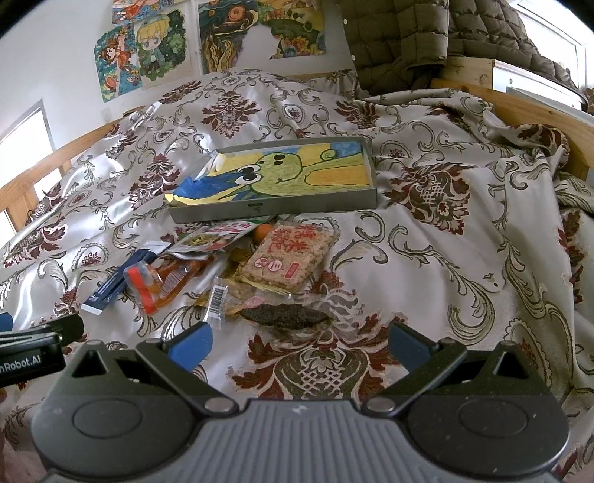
Between the shallow grey tray @ (275, 209) and the blue stick packet @ (111, 284), what's closest to the camera?
[a] the shallow grey tray
[b] the blue stick packet
Answer:
[b]
Which one's nearer, the green-and-white pouch @ (215, 236) or the dark snack @ (282, 316)?
[a] the dark snack
[b] the green-and-white pouch
Answer:
[a]
Work out whether the quilted jacket @ (408, 41) or the point at (137, 68) is the more distant one.
[a] the quilted jacket @ (408, 41)
[b] the point at (137, 68)
Answer:
[b]
Does the rice cracker pack @ (291, 258) fall at a range of less than 20 cm from the camera?
[a] No
[b] Yes
Answer:
[a]
how far away is the orange-red packet @ (163, 282) from the camera in this shot
[a] 55.8 cm
[b] 18.5 cm
[c] 32.1 cm
Answer:
[c]
